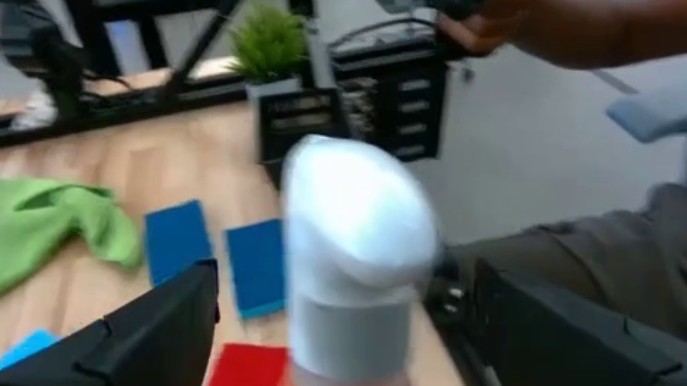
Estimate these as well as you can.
i need the depth for the point at [186, 74]
Measure in meters.
=> 0.664
What depth would a depth sensor at the camera report for the point at [437, 179], in meters?
=> 1.788
Kindly provide the distance between the point at [134, 324] and the point at [186, 74]. Measure in meters.
=> 0.655
